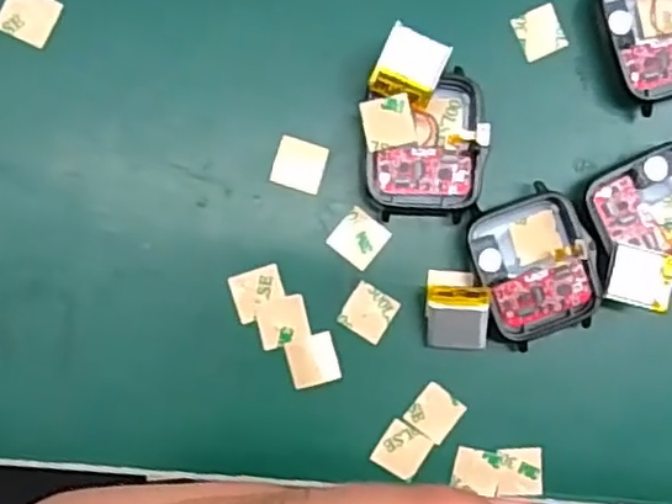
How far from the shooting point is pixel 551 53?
259 millimetres

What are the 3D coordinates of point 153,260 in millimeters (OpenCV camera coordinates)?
(-55, 3, 249)

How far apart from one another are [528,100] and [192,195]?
4.43 inches

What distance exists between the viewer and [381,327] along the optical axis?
25.4 centimetres

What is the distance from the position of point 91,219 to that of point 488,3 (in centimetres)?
14.4

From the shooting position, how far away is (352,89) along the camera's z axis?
25.5cm

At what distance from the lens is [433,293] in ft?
0.809

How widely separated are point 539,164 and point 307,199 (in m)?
0.077

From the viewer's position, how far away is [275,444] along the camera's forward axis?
252mm

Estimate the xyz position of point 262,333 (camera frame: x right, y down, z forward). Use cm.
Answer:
(-2.3, 2.6, 25.2)

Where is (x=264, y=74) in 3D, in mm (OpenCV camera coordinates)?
(-22, -56, 253)

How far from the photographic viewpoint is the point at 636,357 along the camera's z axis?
0.862 feet

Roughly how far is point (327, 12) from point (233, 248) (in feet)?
0.266

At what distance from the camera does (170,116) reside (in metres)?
0.249

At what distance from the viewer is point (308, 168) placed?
25.4 centimetres

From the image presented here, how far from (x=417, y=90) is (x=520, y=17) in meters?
0.049

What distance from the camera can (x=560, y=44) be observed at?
0.259 metres

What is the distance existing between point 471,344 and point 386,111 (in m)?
0.077
